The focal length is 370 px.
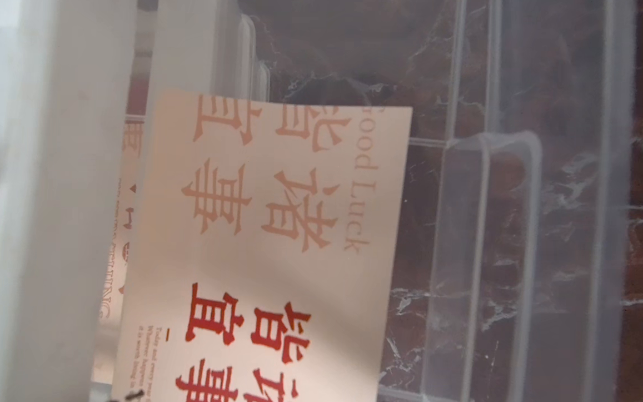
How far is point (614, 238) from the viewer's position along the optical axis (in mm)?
282

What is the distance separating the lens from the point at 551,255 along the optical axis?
281mm

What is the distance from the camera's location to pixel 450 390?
0.900 feet

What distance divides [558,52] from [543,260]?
12.9 cm

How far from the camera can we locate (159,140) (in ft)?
0.44

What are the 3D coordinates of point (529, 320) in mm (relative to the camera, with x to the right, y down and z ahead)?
(130, 73, 278)

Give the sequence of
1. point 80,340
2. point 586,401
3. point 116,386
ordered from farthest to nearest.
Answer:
point 586,401, point 116,386, point 80,340

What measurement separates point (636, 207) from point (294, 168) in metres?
0.25

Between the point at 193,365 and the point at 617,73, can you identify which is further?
the point at 617,73

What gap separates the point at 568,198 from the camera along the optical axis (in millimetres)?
283

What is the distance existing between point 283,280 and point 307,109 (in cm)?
5.8

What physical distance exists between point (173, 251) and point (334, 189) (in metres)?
0.06

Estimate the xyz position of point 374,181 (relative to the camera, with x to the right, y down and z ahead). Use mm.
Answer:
(16, -6, 133)

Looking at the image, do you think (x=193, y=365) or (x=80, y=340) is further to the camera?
(x=193, y=365)

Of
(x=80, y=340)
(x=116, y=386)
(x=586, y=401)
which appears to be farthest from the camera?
(x=586, y=401)

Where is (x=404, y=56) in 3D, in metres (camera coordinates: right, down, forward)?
(0.055, -0.097, 0.289)

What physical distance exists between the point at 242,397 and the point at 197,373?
19mm

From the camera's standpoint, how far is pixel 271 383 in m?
0.13

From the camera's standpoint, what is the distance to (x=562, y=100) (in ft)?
0.94

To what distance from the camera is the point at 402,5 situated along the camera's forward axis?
29.1 cm

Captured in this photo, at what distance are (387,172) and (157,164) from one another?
3.30 inches

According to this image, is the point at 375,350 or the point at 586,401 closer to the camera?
the point at 375,350

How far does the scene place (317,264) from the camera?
0.439 ft
